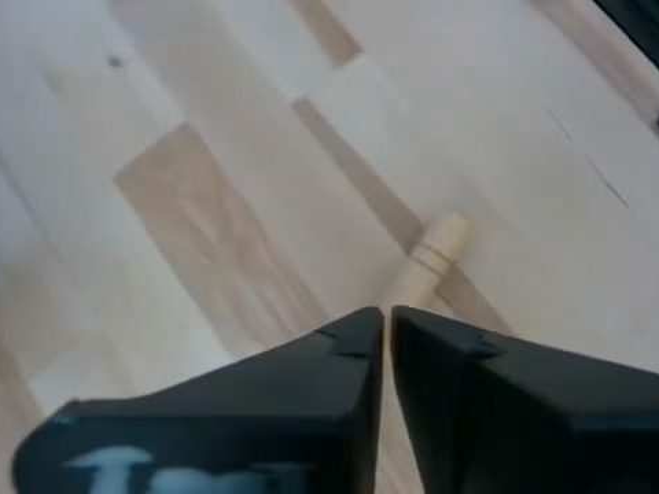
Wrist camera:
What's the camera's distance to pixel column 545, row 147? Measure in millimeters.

197 millimeters or so.

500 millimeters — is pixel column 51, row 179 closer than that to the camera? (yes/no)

Yes.

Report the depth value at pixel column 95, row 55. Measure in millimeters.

The depth is 230 millimeters.

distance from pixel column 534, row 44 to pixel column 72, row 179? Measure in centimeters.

approx 23 centimeters

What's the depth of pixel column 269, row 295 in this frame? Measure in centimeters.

It's 20 centimeters away.

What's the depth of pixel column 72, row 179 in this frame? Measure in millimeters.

Roughly 222 millimeters from the viewpoint.

